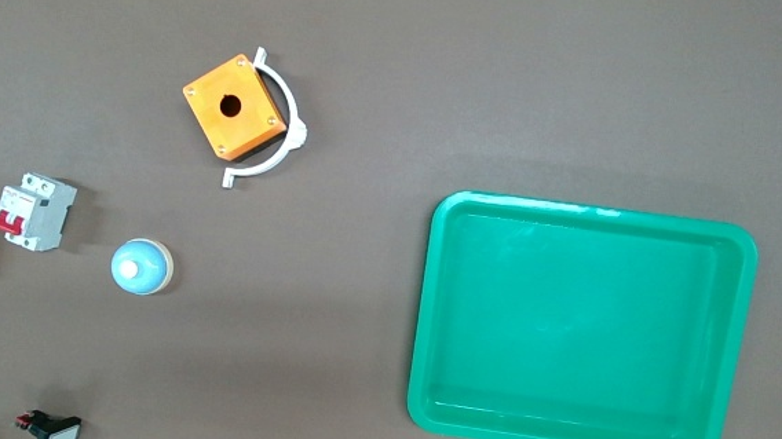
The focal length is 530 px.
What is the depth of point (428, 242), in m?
0.560
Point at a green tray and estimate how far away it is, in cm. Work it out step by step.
Location: (580, 329)
Edge pixels: (420, 305), (739, 351)
Size in the image = √((739 − 420)² + (351 − 305)²) = 322 px
Real size ≈ 33.4 cm
Distance from the camera = focal length × real size / size in the image = 530 × 33.4 / 322 = 55.0 cm
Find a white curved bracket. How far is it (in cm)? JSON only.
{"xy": [295, 136], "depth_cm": 56.9}
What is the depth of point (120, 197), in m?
0.604
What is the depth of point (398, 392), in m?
0.607
